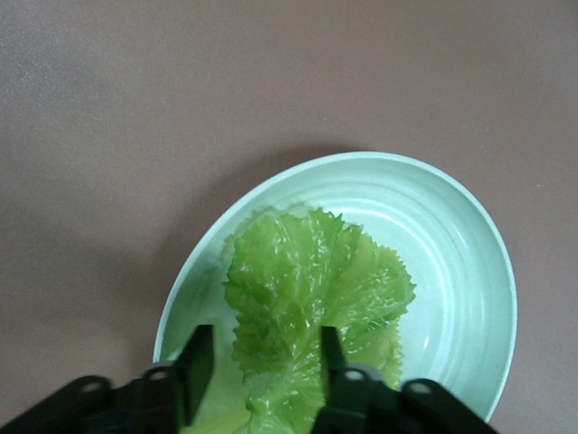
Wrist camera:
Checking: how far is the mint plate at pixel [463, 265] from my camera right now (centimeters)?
Depth: 20.6 cm.
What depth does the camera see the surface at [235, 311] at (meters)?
0.172 m, roughly.
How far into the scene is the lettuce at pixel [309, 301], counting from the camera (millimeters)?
I'd estimate 164 mm.
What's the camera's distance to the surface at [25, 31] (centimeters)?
Depth: 14.5 cm.
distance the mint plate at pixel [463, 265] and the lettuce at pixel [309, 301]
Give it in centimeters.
Best guess: 10.0 cm.
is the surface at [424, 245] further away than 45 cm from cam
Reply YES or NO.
NO
